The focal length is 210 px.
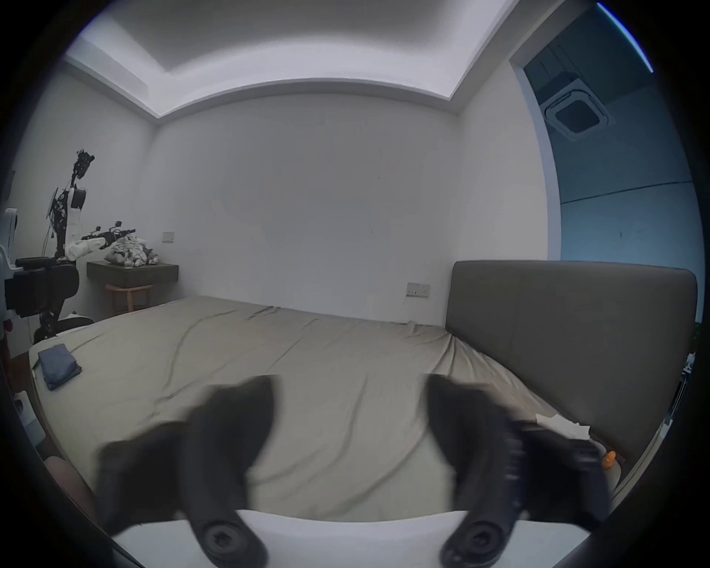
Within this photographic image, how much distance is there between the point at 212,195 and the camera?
1363 mm

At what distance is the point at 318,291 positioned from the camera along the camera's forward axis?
1.459m

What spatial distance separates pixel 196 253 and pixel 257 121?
4.049 feet

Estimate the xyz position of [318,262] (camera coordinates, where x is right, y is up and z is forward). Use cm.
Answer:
(-25.1, 15.2, 143.9)

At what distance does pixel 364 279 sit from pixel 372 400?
975mm

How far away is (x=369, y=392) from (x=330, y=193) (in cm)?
127.8

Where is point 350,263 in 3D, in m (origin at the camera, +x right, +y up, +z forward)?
(-0.030, 0.144, 1.444)

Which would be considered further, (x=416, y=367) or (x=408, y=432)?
(x=416, y=367)

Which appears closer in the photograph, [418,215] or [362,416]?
[362,416]

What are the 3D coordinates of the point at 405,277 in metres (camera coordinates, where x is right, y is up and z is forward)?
(0.357, 0.048, 1.460)

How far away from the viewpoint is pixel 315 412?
1.569ft

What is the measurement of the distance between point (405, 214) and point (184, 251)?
6.015 ft

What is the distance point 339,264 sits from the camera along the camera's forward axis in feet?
4.735

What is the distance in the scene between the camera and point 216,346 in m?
0.714

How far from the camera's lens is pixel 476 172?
119.5 centimetres

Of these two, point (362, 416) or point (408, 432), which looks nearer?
point (408, 432)

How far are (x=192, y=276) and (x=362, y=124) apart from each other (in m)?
1.862

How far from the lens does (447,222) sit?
142.4cm

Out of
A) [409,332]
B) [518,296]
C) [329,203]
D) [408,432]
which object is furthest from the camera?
[329,203]

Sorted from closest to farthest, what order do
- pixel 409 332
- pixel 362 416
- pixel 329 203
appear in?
pixel 362 416
pixel 409 332
pixel 329 203

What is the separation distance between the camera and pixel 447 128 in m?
1.348

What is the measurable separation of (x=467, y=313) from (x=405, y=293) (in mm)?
462

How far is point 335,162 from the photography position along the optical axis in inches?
53.95
